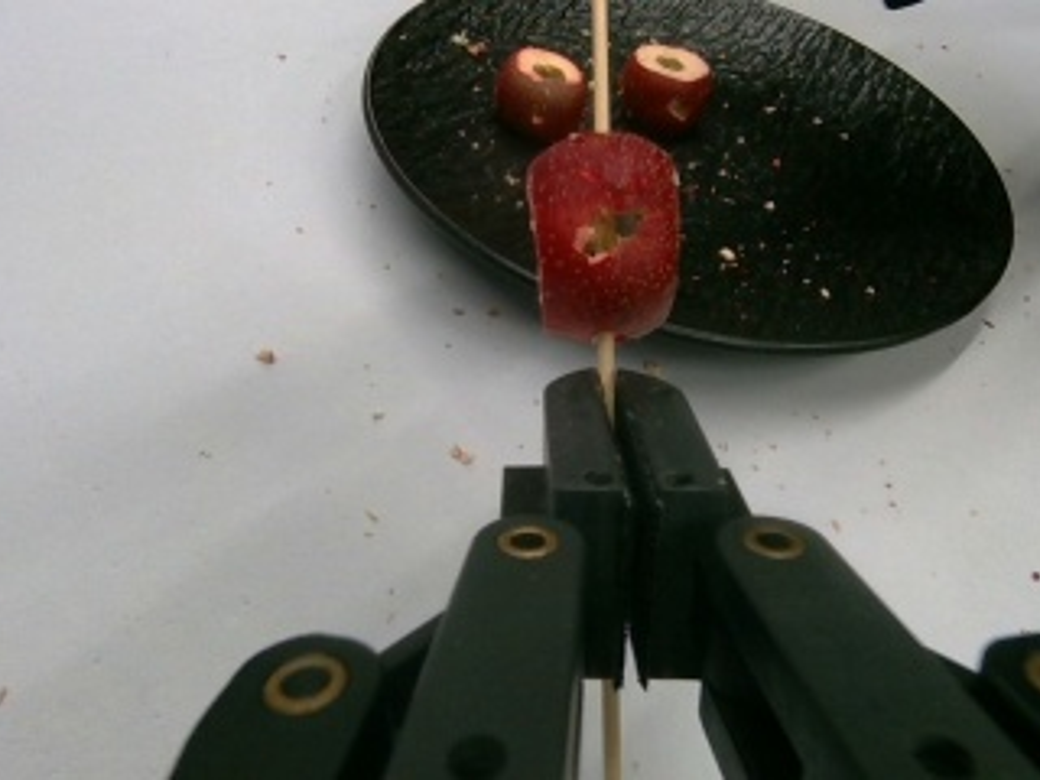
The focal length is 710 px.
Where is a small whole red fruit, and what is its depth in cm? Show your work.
Location: (541, 82)
Edges: (499, 80), (582, 108)
Apparent size = sqrt((582 - 499)^2 + (108 - 80)^2) = 88 px
Actual size ≈ 2.7 cm
Depth = focal length * actual size / apparent size = 710 * 2.7 / 88 = 21.8 cm
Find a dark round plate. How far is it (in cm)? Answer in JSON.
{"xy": [846, 209], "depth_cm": 22.8}
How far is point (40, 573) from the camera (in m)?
0.13
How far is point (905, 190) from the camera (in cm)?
23.5
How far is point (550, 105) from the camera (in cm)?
21.9
